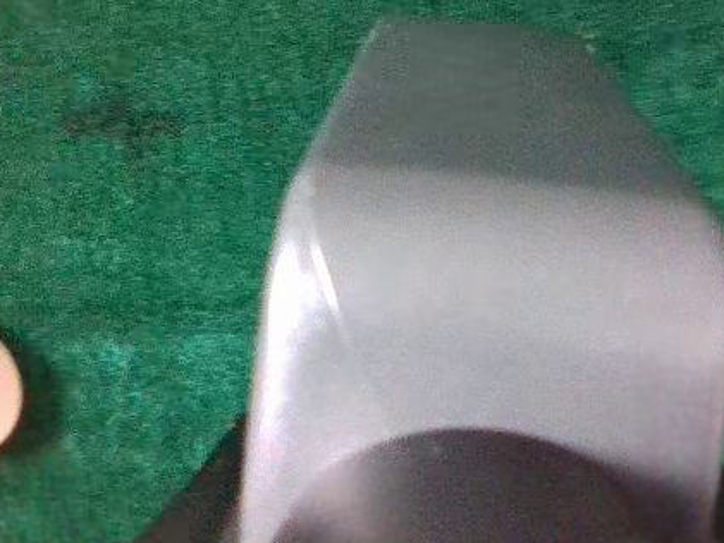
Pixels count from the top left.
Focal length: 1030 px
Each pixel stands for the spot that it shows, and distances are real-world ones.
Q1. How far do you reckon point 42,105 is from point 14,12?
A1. about 0.035 m

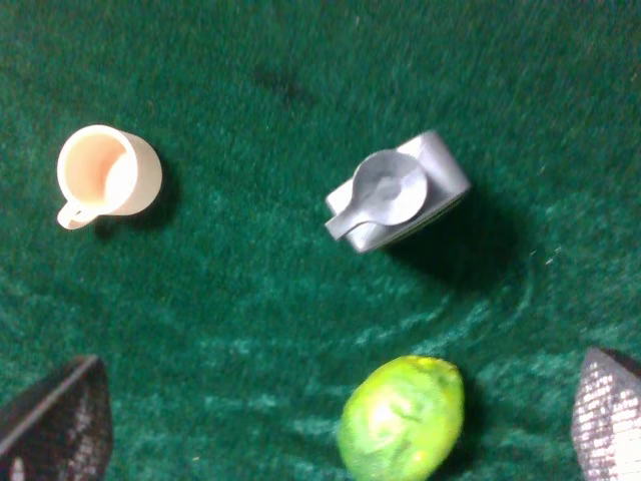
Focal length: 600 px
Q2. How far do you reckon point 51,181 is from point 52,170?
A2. about 0.008 m

